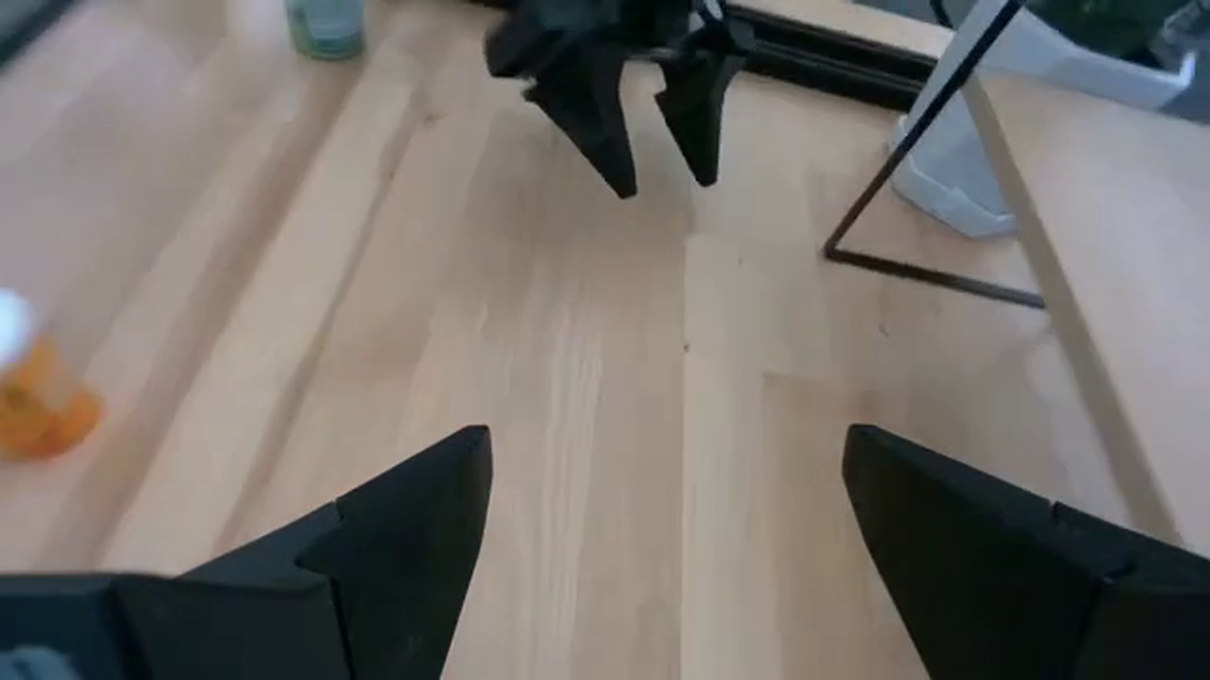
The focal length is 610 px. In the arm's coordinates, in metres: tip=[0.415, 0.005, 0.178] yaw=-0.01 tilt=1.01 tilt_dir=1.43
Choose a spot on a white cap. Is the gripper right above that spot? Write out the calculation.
White cap: pixel (14, 308)
Spot straight below the gripper: (548, 644)
Offset right in the picture ≈ -0.206 m
Offset up in the picture ≈ 0.090 m
Picture right, in the arm's axes = (cos(yaw), sin(yaw)) = (cos(-0.01), sin(-0.01)) = (1.000, -0.010)
Picture up, in the arm's axes = (-sin(yaw), cos(yaw)) = (0.010, 1.000)
Move = offset right × picture right + offset up × picture up = -0.206 × (1.000, -0.010) + 0.090 × (0.010, 1.000) = (-0.205, 0.092) m
Target = tip + move = (0.415, 0.005) + (-0.205, 0.092) = (0.210, 0.097) m
Distance to move = √((-0.205)² + 0.092²) = 0.225 m
Lined up (within 0.02 m)? 0.225 ≥ 0.02, so no
